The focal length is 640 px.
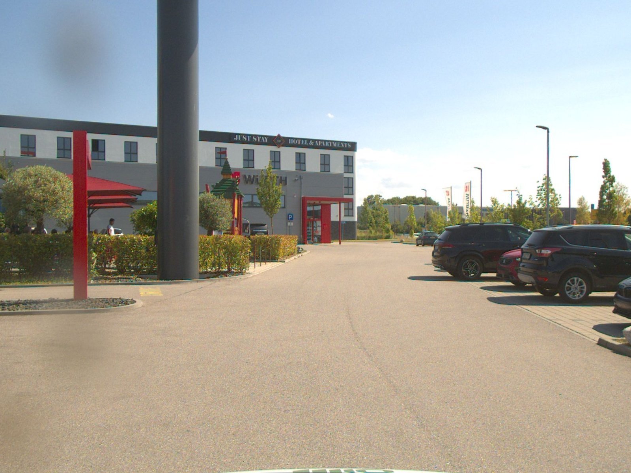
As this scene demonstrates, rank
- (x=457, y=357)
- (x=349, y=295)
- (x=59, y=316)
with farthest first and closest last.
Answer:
(x=349, y=295) > (x=59, y=316) > (x=457, y=357)

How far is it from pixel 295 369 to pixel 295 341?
67.8 inches

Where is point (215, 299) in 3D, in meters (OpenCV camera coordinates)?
(-2.18, 1.32, 13.85)

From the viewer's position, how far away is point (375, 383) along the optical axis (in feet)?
21.5

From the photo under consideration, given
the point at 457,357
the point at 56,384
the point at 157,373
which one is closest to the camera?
the point at 56,384

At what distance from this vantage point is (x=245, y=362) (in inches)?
295

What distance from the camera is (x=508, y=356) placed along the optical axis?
26.7 ft

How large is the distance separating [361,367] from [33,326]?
18.2 ft

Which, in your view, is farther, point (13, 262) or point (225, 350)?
point (13, 262)

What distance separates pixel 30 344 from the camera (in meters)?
8.44

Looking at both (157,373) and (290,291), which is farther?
(290,291)

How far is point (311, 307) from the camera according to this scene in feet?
41.7

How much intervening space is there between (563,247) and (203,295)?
8208 mm

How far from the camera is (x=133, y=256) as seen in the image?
19.8 m

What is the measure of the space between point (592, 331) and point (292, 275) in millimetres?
11519

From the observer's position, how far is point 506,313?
1222 cm

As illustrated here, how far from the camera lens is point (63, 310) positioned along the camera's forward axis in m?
11.4

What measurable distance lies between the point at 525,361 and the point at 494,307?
545cm

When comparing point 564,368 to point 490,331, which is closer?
point 564,368

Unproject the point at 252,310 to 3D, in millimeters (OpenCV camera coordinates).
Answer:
(-1188, 1346, 12102)

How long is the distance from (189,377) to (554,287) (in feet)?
38.6

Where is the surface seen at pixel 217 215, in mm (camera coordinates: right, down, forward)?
(-4196, -857, 27081)

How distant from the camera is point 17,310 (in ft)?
37.2
